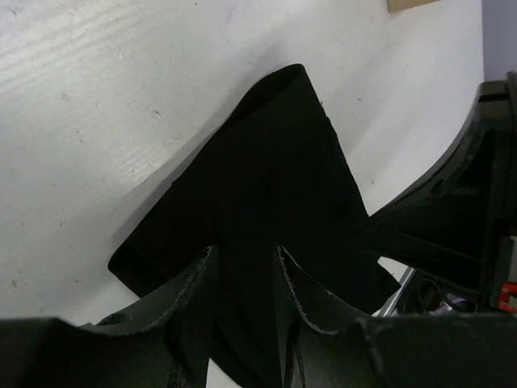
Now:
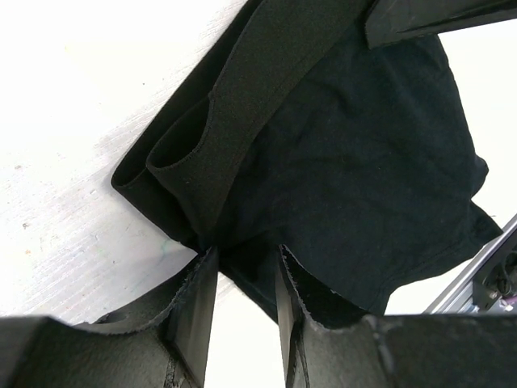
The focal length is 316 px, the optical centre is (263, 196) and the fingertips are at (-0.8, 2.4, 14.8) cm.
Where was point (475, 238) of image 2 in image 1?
[381, 293]
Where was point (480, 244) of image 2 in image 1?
[385, 298]
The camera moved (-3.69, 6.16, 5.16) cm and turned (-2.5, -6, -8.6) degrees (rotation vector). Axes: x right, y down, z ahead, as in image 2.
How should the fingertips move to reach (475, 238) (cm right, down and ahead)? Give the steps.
Same point in image 1: (381, 293)
Lens distortion: small
Without the rotation = (381, 293) rotated by (2.5, 6, 8.6) degrees = (403, 301)
Disparity in x = 403 - 475 = -72 px
Pixels from centre = 403 - 263 = 140 px
Depth = (focal length * move right - pixels from centre * move ahead) / disparity = (316 * (-3.69) - 140 * 5.16) / (-72) = (-1166.04 - 722.4) / (-72) = -1888.44 / (-72) = 26.2 cm
Right of the camera ~ 17.8 cm
Down from the camera ~ 3.5 cm
From the fingertips = (right, down, depth) - fingertips = (17.8, 3.5, 26.2) - (-0.8, 2.4, 14.8) = (18.6, 1.1, 11.4) cm
Would closing now pinch that exact spot? no
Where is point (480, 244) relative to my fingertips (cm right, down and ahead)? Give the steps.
Same point in image 1: (385, 298)
Lens distortion: small
Without the rotation = (385, 298) rotated by (2.5, 6, 8.6) degrees = (406, 307)
Disparity in x = 406 - 480 = -74 px
Pixels from centre = 406 - 263 = 143 px
Depth = (focal length * move right - pixels from centre * move ahead) / disparity = (316 * (-3.69) - 143 * 5.16) / (-74) = (-1166.04 - 737.88) / (-74) = -1903.92 / (-74) = 25.7 cm
Right of the camera ~ 17.8 cm
Down from the camera ~ 4.0 cm
From the fingertips = (right, down, depth) - fingertips = (17.8, 4.0, 25.7) - (-0.8, 2.4, 14.8) = (18.6, 1.6, 10.9) cm
Would closing now pinch that exact spot? no
